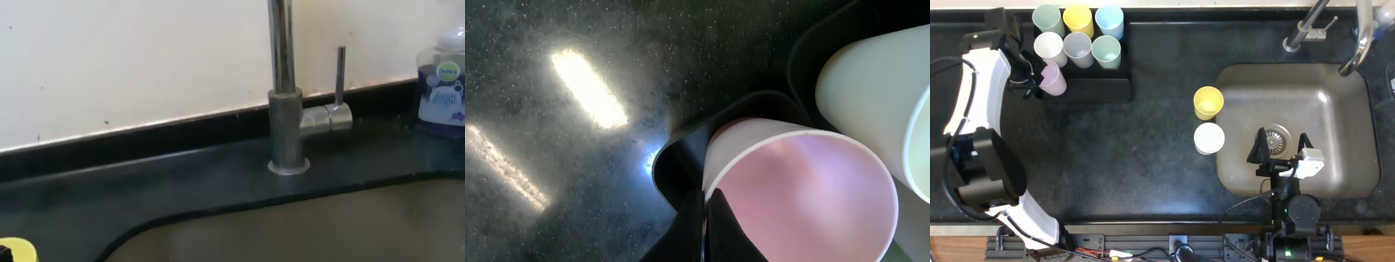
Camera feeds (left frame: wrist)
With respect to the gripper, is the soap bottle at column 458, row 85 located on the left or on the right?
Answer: Right.
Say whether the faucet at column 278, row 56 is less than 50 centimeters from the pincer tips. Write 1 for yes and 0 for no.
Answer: 1
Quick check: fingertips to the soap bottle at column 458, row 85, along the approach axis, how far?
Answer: 31.6 centimeters.
